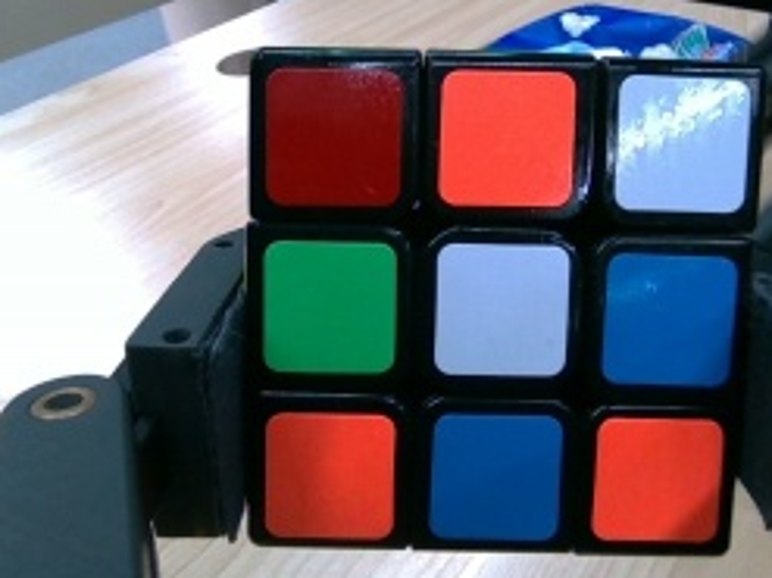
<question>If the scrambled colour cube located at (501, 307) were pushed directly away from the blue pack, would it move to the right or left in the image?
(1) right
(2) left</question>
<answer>(2) left</answer>
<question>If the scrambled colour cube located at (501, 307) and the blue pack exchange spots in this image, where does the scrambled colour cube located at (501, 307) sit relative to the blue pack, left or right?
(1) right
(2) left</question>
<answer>(1) right</answer>
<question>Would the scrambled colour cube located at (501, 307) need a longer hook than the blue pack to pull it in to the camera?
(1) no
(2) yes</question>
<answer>(1) no</answer>
